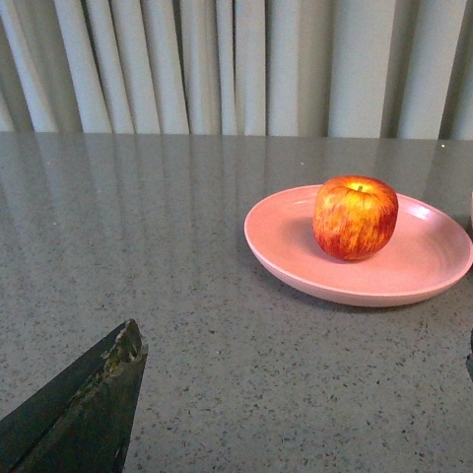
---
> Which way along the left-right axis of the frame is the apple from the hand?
right
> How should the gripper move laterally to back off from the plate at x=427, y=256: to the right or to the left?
left
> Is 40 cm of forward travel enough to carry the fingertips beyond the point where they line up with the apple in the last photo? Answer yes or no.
yes
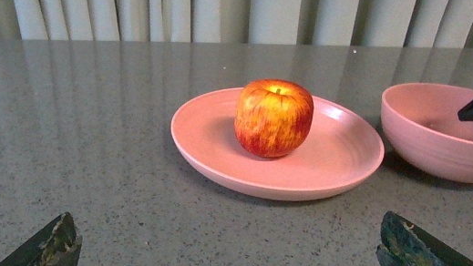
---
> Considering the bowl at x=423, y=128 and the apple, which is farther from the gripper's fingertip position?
the bowl
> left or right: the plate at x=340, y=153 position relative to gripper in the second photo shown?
right
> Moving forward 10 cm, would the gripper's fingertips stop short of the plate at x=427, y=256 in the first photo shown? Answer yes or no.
yes
